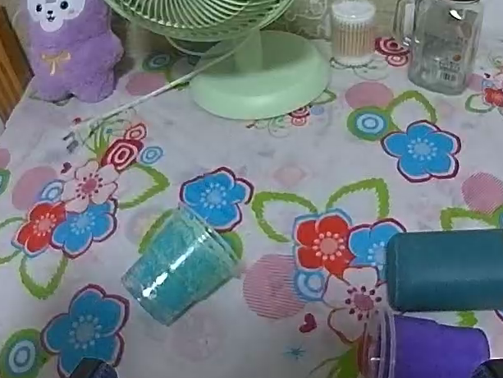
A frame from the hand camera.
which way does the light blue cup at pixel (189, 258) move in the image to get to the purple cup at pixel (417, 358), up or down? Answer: down
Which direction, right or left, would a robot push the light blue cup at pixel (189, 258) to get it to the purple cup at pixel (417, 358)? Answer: right
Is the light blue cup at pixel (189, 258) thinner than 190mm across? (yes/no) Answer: Yes.
